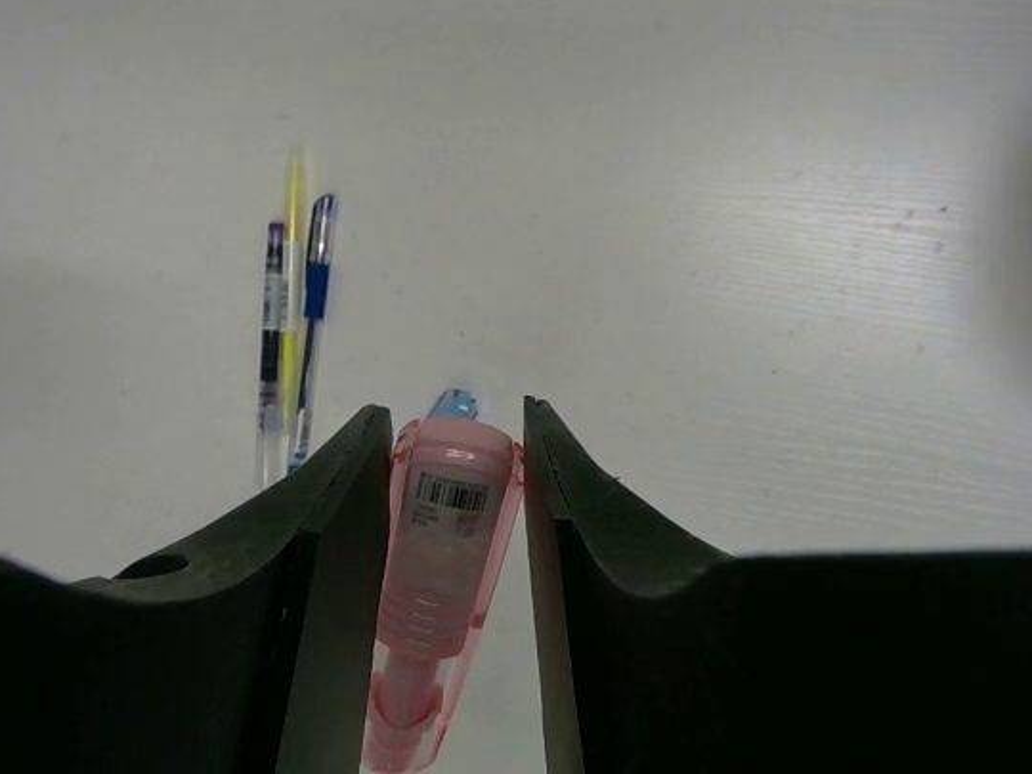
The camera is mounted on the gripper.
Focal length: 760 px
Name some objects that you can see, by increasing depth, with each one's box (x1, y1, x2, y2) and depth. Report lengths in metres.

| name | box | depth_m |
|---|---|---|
| yellow pen | [279, 149, 304, 428] | 0.391 |
| blue pen | [289, 195, 336, 474] | 0.393 |

